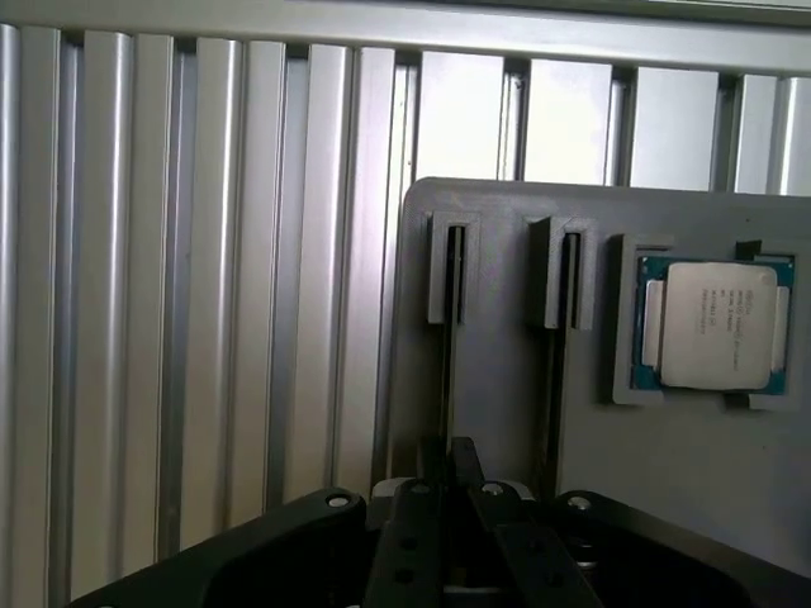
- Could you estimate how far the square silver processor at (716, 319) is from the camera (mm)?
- about 163 mm
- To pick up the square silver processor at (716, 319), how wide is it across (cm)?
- about 4.9 cm
